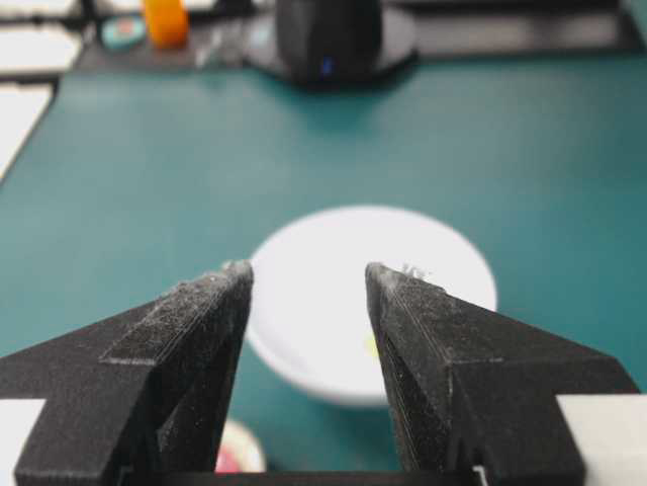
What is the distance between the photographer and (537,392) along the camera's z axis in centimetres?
8.1

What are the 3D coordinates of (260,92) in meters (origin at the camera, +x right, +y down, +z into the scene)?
(-0.068, -0.183, 0.752)

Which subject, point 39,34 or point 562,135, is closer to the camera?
point 562,135

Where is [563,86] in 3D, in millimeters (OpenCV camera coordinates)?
(269, -183, 725)

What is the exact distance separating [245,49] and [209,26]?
12.3 centimetres

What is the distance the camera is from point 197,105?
28.98 inches

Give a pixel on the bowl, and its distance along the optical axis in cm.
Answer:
[334, 305], 45.7 cm

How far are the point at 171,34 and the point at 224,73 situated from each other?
0.124 m

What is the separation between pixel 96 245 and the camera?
55.2 centimetres

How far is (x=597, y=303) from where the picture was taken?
0.473 meters

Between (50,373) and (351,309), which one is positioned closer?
(50,373)

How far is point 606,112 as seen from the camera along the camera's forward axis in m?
0.678

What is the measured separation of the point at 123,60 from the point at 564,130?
543mm

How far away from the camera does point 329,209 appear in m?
0.575

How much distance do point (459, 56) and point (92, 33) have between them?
50.1cm

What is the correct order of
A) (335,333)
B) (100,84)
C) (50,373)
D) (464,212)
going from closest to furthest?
(50,373) → (335,333) → (464,212) → (100,84)

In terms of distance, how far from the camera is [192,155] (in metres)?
0.655

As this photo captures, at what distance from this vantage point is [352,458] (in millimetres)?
388
